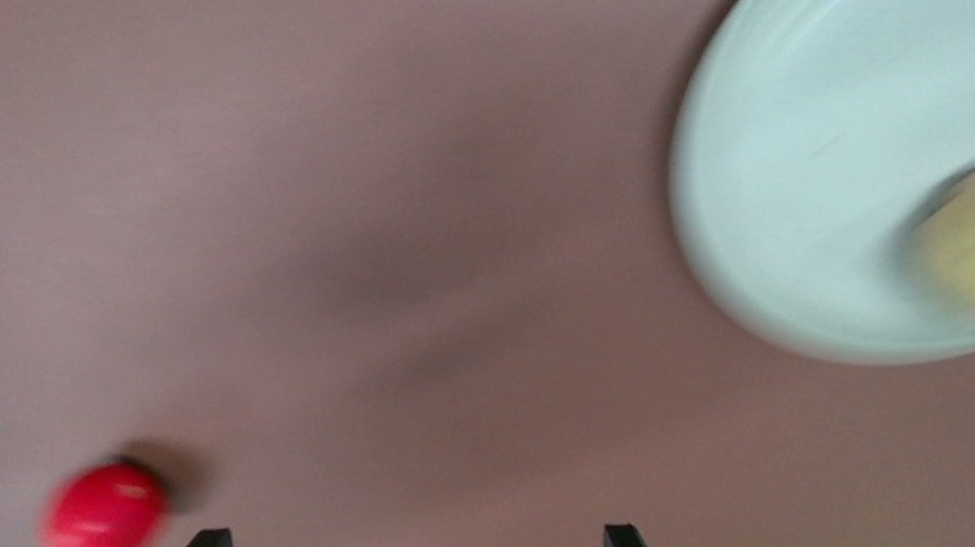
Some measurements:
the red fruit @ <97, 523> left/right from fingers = 23 cm to the left.
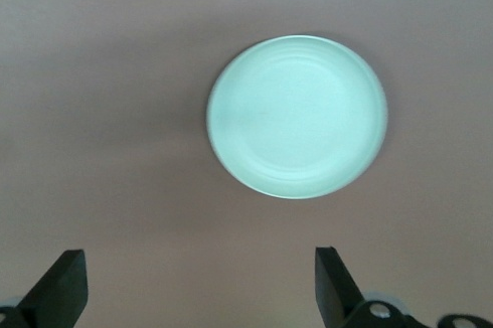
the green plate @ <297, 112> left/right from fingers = 11 cm to the right.
